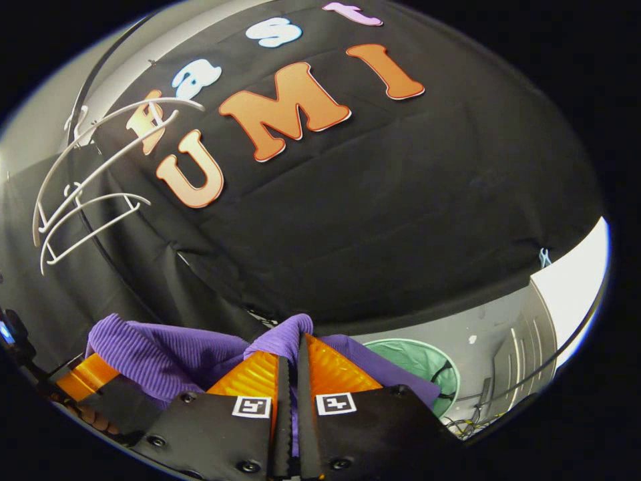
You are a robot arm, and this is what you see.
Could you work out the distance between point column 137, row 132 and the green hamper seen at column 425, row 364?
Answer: about 154.8 cm
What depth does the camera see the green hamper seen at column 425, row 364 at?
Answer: about 49.6 cm
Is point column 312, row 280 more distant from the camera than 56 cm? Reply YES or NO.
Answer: YES
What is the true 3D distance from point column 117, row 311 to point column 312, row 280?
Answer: about 100.5 cm
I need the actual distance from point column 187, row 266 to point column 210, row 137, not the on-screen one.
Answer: about 70.9 cm
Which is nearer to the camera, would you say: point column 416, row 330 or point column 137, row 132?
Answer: point column 137, row 132
